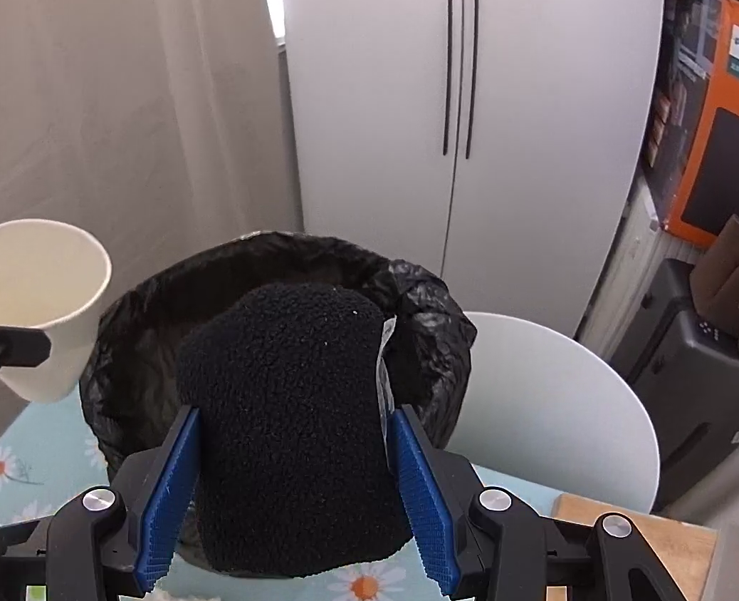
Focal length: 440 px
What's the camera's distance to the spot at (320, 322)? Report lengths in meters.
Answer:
0.123 meters
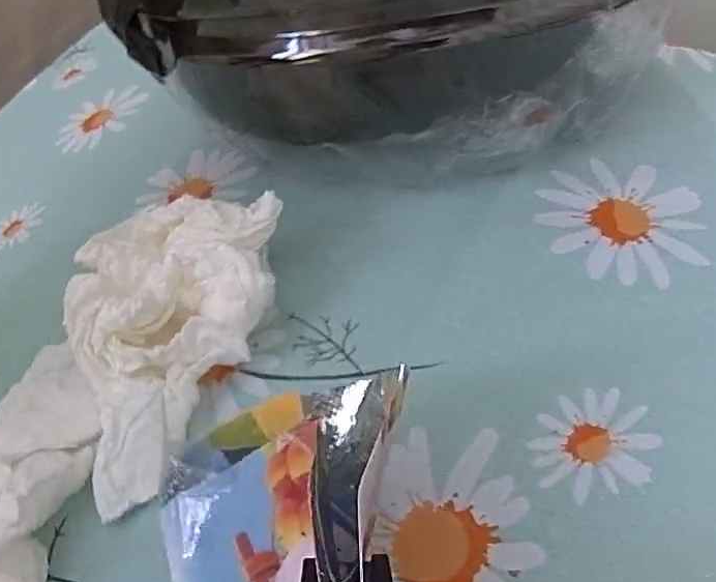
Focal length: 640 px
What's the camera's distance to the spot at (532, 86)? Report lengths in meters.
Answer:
0.222 meters
